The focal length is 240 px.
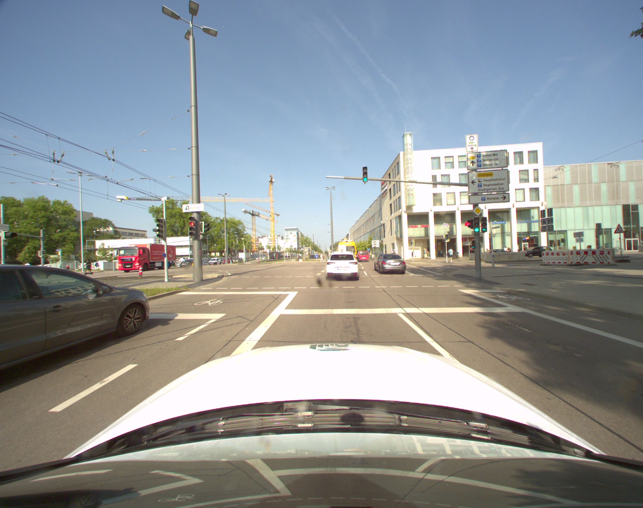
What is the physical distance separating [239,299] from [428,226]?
48.9 meters

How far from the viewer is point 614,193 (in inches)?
1862

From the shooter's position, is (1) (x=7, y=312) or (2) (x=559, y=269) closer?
(1) (x=7, y=312)

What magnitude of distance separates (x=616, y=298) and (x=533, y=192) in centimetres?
5178

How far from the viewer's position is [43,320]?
323cm

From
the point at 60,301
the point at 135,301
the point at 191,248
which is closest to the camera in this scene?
the point at 60,301

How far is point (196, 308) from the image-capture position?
6.91 m

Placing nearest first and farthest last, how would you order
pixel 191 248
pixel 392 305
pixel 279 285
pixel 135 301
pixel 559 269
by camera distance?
1. pixel 135 301
2. pixel 392 305
3. pixel 279 285
4. pixel 559 269
5. pixel 191 248

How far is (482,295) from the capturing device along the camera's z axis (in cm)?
819

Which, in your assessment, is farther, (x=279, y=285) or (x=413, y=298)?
(x=279, y=285)

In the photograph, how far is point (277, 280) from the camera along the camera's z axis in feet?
44.1

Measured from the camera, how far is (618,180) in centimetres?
4726

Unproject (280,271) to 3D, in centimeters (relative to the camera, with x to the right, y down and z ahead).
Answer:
(-398, 160, 2092)

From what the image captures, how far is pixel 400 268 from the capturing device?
15765mm

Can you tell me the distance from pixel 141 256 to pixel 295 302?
3262cm

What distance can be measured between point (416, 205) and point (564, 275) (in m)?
37.1

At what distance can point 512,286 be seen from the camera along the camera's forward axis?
987 cm

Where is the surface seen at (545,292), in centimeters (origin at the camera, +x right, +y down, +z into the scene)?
(720, 129, 789)

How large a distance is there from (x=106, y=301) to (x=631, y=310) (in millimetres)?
10808

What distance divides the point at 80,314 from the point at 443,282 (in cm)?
1257

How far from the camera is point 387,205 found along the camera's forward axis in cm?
5860

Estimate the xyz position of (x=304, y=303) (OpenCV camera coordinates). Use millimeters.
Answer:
(-650, 1553, 7369)

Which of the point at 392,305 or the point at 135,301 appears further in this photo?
the point at 392,305
